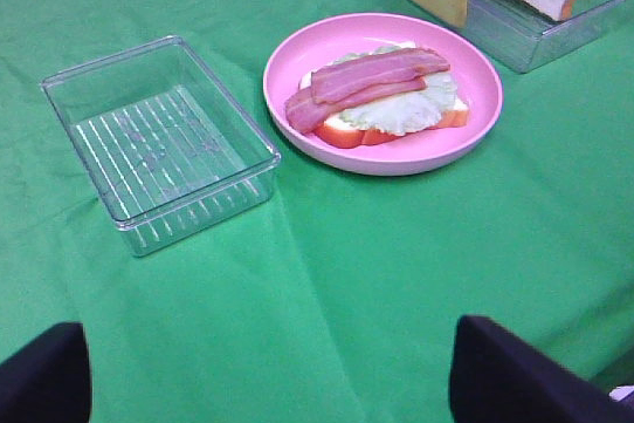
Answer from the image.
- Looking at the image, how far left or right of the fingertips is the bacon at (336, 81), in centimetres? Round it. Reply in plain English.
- That's 7 centimeters to the right.
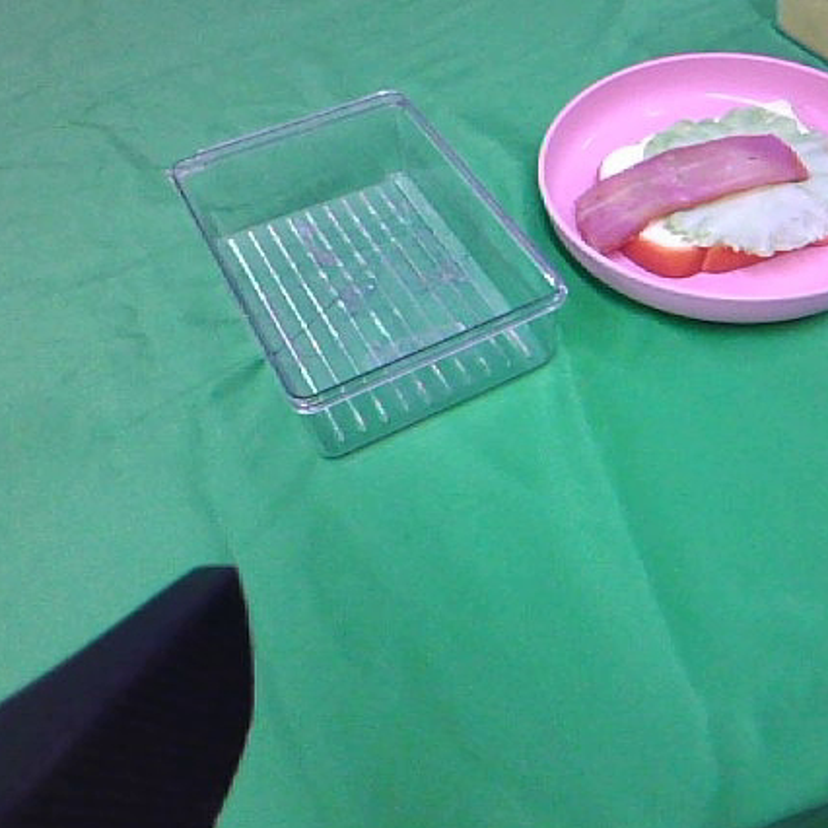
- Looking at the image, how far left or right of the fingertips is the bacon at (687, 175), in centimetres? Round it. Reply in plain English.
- That's 8 centimeters to the right.
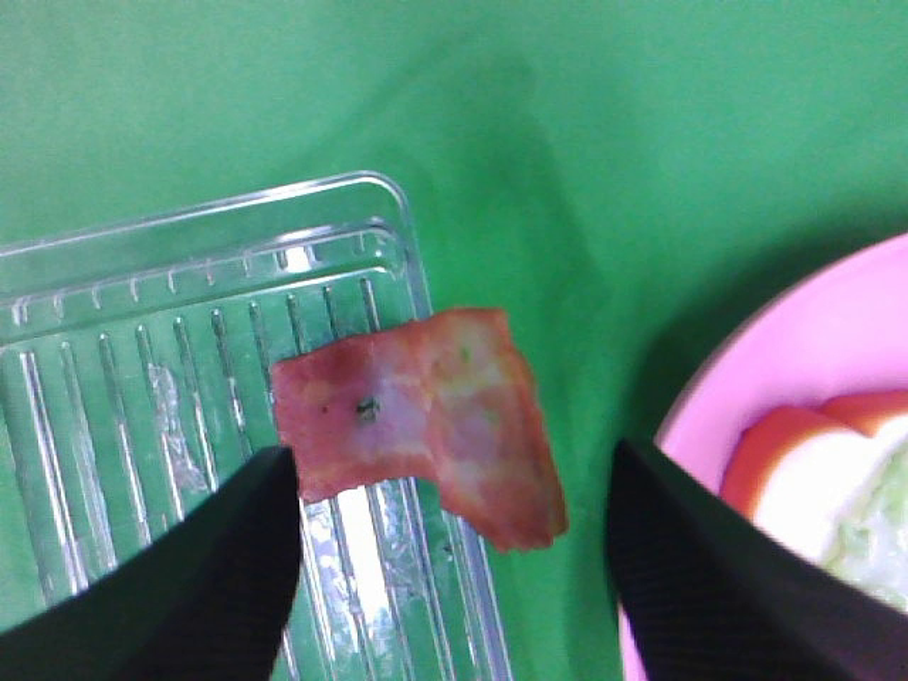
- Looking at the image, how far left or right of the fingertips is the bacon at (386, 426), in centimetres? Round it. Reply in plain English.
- That's 2 centimeters to the left.
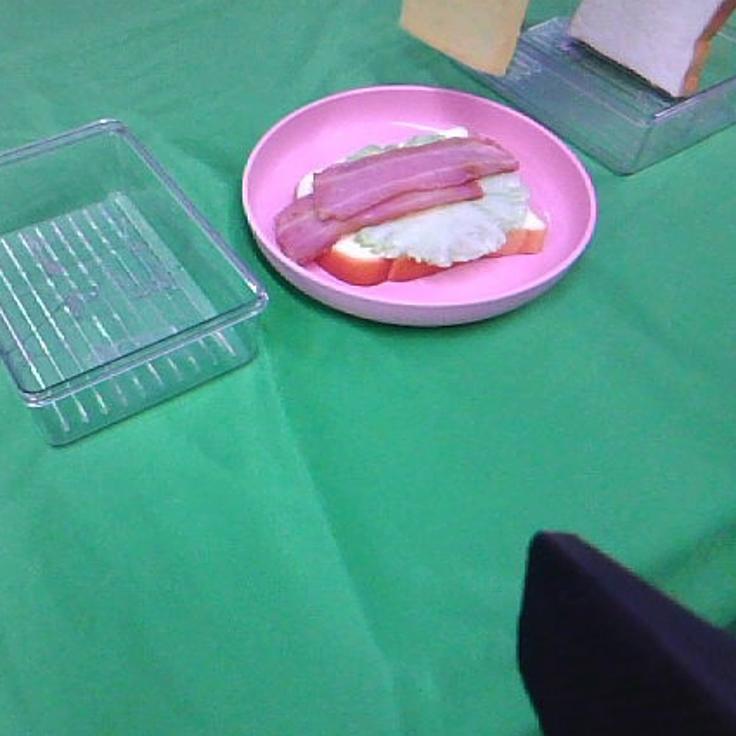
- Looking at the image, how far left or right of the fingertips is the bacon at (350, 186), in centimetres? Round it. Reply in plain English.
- That's 7 centimeters to the right.
